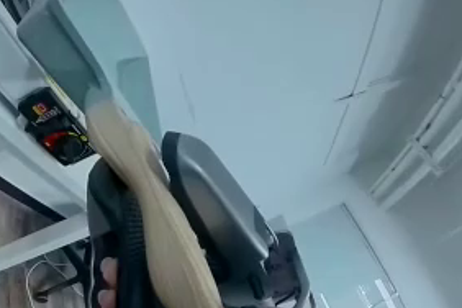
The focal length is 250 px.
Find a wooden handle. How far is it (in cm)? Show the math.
Pixel: (181, 277)
Edges: (150, 276), (204, 255)
Size in pixels = sqrt((204 - 150)^2 + (276 - 255)^2) = 58 px
Actual size ≈ 2.4 cm
Depth = focal length * actual size / size in pixels = 250 * 2.4 / 58 = 10.3 cm
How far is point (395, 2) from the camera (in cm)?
87.9
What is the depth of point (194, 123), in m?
1.235
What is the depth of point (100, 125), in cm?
9.8
